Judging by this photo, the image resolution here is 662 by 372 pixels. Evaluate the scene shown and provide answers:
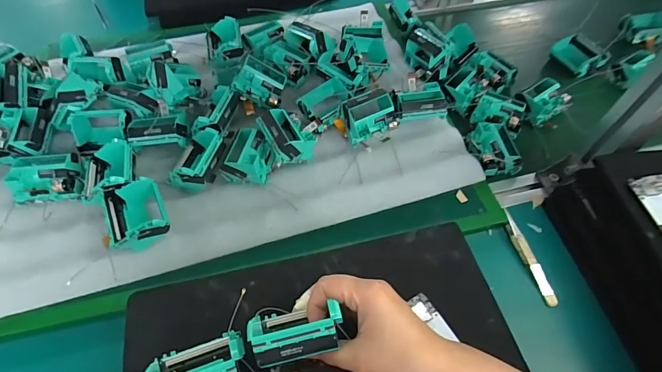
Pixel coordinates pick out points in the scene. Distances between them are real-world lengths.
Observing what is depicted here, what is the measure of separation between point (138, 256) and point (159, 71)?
226 millimetres

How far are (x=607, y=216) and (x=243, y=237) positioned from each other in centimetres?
39.9

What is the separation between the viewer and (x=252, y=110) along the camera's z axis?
0.531 m

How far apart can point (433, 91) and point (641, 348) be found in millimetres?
358

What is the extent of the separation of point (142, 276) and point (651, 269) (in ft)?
1.659

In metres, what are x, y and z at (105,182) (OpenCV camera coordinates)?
(-0.247, -0.004, 0.407)

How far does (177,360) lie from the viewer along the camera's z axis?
30.8cm

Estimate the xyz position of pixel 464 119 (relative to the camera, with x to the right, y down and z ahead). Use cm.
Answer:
(19.6, -9.8, 54.7)

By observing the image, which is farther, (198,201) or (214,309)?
(198,201)

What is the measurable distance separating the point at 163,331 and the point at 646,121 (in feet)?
1.678

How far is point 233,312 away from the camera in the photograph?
350 mm

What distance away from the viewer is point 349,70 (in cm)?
51.6

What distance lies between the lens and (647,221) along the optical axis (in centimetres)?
35.1

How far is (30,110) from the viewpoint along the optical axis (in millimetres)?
484

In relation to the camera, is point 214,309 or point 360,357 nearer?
point 360,357

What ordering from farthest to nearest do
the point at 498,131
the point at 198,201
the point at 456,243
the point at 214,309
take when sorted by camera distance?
the point at 498,131 > the point at 198,201 > the point at 456,243 > the point at 214,309

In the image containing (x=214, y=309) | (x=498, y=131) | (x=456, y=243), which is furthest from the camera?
(x=498, y=131)

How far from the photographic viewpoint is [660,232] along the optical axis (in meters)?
0.346

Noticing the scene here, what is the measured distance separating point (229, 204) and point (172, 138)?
0.107 m

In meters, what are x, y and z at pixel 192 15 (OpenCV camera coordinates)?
(-0.249, -0.307, 0.667)

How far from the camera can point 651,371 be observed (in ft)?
1.154

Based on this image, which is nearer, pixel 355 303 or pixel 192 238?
pixel 355 303

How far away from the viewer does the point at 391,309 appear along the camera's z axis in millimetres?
276
